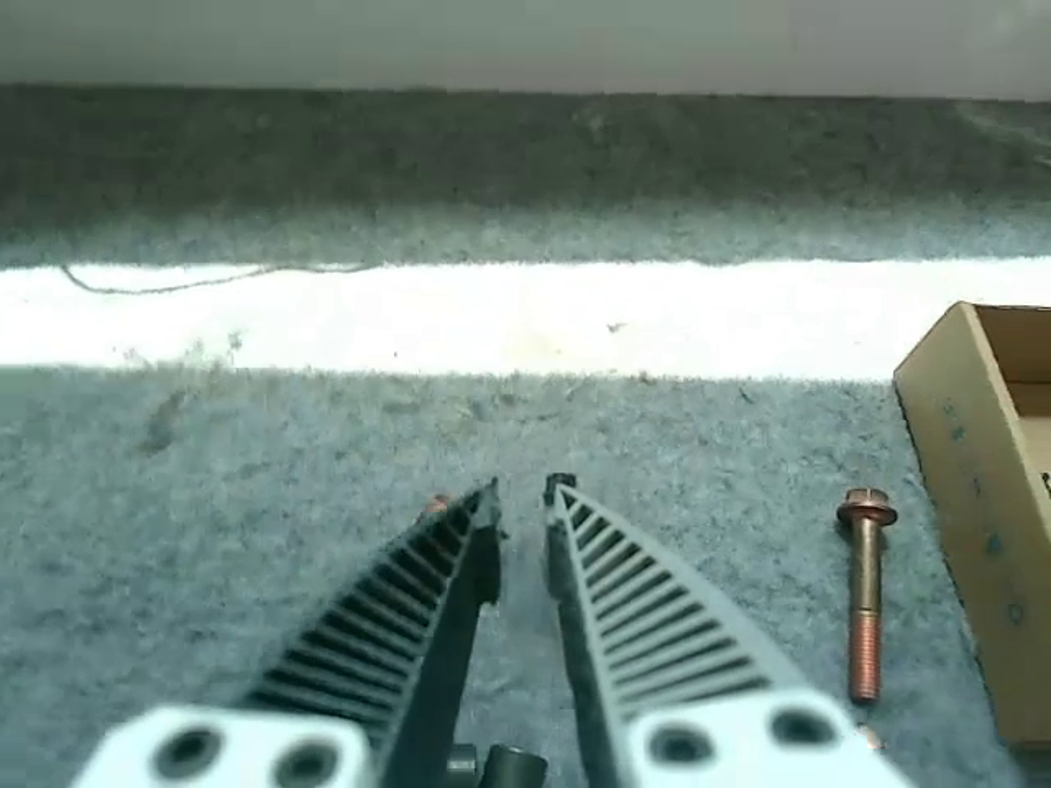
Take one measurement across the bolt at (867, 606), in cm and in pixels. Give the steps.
Actual span ≈ 7.7 cm
Edge pixels: (867, 488), (867, 701)
Span in pixels = 701 - 488 = 213 px
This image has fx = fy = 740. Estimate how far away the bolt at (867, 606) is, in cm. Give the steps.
Depth = focal length · actual span / span in pixels = 740 · 7.7 / 213 = 26.8 cm
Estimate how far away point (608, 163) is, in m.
0.41
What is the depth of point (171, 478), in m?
0.27
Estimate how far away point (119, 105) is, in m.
0.39
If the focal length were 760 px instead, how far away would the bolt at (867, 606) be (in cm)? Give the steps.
Depth = focal length · actual span / span in pixels = 760 · 7.7 / 213 = 27.5 cm
